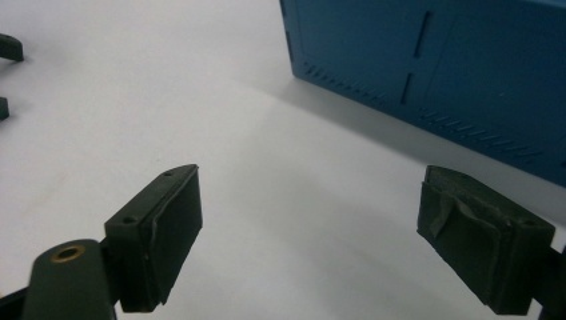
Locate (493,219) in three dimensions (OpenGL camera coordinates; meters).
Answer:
(0.049, -0.014, -0.067)

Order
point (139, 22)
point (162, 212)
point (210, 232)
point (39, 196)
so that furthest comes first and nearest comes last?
point (139, 22) → point (39, 196) → point (210, 232) → point (162, 212)

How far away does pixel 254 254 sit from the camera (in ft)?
0.536

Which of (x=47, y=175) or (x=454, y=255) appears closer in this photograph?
(x=454, y=255)

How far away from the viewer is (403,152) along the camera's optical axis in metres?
0.177

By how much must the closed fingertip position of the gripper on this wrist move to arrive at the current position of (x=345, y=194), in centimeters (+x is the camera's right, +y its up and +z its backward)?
(2.8, -1.3, -5.9)

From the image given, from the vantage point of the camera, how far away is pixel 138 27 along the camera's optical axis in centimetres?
29.2

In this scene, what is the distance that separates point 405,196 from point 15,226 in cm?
25.8

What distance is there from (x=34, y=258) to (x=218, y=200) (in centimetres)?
12.4

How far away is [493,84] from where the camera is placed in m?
0.130

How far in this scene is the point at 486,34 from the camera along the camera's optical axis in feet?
0.379

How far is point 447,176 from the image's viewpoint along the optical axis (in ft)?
0.275

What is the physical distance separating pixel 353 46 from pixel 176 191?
130 mm

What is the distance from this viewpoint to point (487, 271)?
6.9 centimetres

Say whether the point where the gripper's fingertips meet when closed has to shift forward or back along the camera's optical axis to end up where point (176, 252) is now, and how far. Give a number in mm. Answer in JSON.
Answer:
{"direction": "back", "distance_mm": 34}

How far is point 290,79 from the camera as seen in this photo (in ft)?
0.728

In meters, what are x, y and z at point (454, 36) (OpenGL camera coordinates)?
(0.074, 0.053, -0.124)

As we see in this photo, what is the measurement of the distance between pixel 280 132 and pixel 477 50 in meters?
0.118

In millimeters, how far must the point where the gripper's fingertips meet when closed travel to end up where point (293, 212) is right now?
64

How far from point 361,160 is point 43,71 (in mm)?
315

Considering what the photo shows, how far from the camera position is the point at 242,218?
0.175 metres

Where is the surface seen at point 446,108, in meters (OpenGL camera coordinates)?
(0.089, 0.028, -0.157)

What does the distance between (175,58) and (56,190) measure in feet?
0.462

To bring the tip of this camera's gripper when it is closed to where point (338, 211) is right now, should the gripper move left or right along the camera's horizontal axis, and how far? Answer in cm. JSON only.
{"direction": "right", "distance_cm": 2.3}

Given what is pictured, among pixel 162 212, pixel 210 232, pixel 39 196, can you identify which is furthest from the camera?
pixel 39 196

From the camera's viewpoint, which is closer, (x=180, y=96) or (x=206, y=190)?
(x=206, y=190)

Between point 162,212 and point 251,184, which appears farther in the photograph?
point 251,184
